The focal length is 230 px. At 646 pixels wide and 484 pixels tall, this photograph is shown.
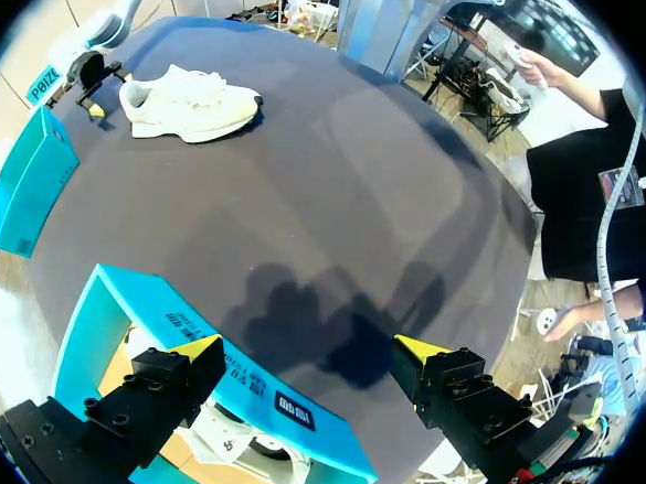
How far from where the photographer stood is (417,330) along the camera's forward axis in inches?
13.09

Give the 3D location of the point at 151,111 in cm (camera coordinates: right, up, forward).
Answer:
(-29.8, 23.8, 28.3)

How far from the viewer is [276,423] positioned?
0.541 ft

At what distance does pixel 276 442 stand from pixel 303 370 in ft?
0.377

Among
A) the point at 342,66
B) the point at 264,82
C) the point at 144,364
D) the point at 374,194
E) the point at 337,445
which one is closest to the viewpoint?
the point at 144,364

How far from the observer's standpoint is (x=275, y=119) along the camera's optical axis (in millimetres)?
380

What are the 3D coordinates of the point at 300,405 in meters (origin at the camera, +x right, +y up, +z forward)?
(-0.025, -0.208, 0.244)

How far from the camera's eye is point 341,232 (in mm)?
349

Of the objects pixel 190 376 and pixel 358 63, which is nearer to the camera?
pixel 190 376

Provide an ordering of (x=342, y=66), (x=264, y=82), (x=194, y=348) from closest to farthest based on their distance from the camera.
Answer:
(x=194, y=348) < (x=264, y=82) < (x=342, y=66)

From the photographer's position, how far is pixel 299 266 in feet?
1.073

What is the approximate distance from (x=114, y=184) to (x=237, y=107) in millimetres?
283

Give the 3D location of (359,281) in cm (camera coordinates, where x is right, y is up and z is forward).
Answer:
(5.4, -5.8, 33.5)

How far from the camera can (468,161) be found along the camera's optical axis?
0.438m

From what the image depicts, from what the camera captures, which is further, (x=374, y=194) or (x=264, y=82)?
(x=264, y=82)

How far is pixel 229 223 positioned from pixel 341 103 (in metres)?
0.323

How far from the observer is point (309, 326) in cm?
30.9

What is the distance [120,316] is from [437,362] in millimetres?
366

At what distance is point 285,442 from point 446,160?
20.98 inches

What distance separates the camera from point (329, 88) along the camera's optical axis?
420mm

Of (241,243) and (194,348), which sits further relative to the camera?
(241,243)

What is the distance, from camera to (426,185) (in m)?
0.396

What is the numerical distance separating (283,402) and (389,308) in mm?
203
